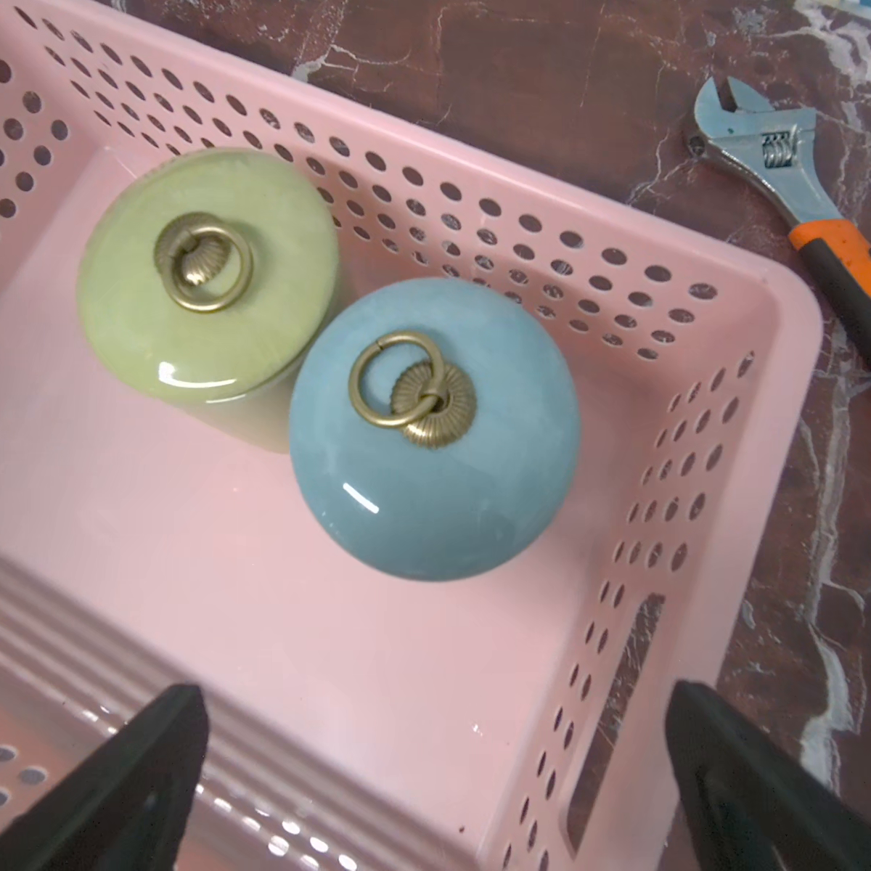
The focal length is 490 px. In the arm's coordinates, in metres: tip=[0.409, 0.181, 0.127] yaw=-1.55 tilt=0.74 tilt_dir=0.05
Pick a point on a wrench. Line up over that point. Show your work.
Wrench: pixel (758, 140)
Where the gripper would land: (441, 641)
Error right in the image ≈ 0.149 m
Error up in the image ≈ 0.211 m
Image right, in the arm's axes = (cos(yaw), sin(yaw)) = (cos(-1.55), sin(-1.55)) = (0.021, -1.000)
Image up, in the arm's axes = (-sin(yaw), cos(yaw)) = (1.000, 0.021)
Move = error right × image right + error up × image up = 0.149 × (0.021, -1.000) + 0.211 × (1.000, 0.021) = (0.214, -0.145) m
Goal = tip + move = (0.409, 0.181) + (0.214, -0.145) = (0.623, 0.036) m
Length of the move = √(0.214² + (-0.145)²) = 0.258 m
Lined up already (within 0.02 m)? 0.258 ≥ 0.02, so no
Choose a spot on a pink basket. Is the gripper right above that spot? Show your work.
Pink basket: pixel (41, 551)
Where the gripper would land: (441, 641)
Error right in the image ≈ -0.179 m
Error up in the image ≈ 0.031 m
Image right, in the arm's axes = (cos(yaw), sin(yaw)) = (cos(-1.55), sin(-1.55)) = (0.021, -1.000)
Image up, in the arm's axes = (-sin(yaw), cos(yaw)) = (1.000, 0.021)
Move = error right × image right + error up × image up = -0.179 × (0.021, -1.000) + 0.031 × (1.000, 0.021) = (0.027, 0.180) m
Goal = tip + move = (0.409, 0.181) + (0.027, 0.180) = (0.436, 0.361) m
Length of the move = √(0.027² + 0.180²) = 0.182 m
Lined up (within 0.02 m)? 0.182 ≥ 0.02, so no
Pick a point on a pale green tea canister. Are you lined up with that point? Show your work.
Pale green tea canister: pixel (210, 258)
Where the gripper would land: (441, 641)
Error right in the image ≈ -0.063 m
Error up in the image ≈ 0.101 m
Image right, in the arm's axes = (cos(yaw), sin(yaw)) = (cos(-1.55), sin(-1.55)) = (0.021, -1.000)
Image up, in the arm's axes = (-sin(yaw), cos(yaw)) = (1.000, 0.021)
Move = error right × image right + error up × image up = -0.063 × (0.021, -1.000) + 0.101 × (1.000, 0.021) = (0.100, 0.065) m
Goal = tip + move = (0.409, 0.181) + (0.100, 0.065) = (0.509, 0.246) m
Length of the move = √(0.100² + 0.065²) = 0.119 m
Lined up (within 0.02 m)? 0.119 ≥ 0.02, so no
